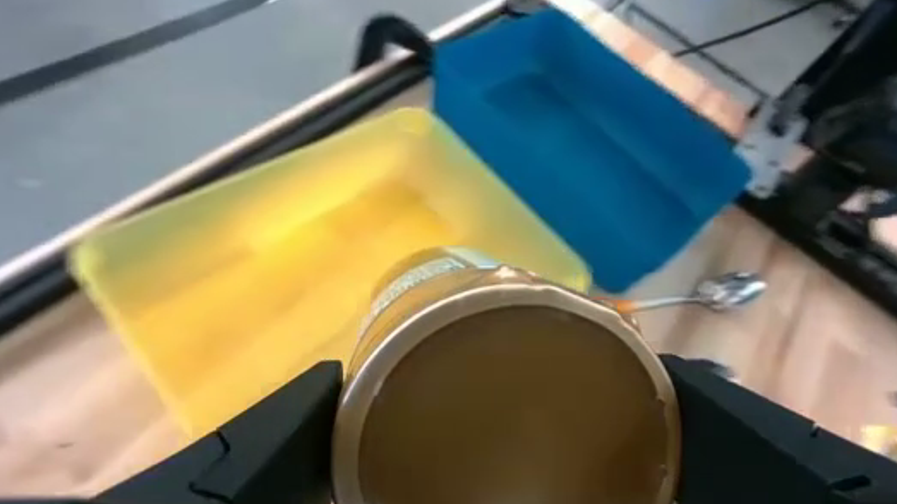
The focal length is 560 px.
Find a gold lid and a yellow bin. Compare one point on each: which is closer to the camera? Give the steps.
Gold lid: pixel (505, 441), depth ~ 8.9 cm
Yellow bin: pixel (230, 278), depth ~ 37.0 cm
Depths: 8.9 < 37.0
Closer: gold lid
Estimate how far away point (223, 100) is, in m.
1.64
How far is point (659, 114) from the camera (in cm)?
53.4
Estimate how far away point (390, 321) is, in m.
0.09
